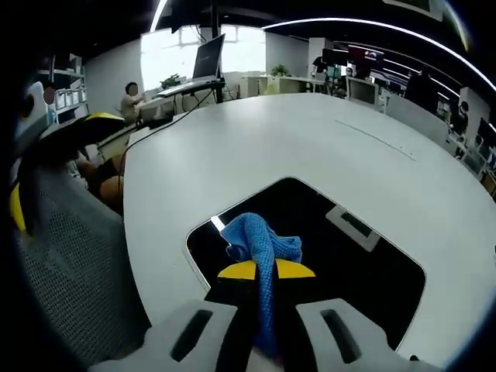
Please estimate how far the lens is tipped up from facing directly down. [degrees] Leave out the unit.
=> 51
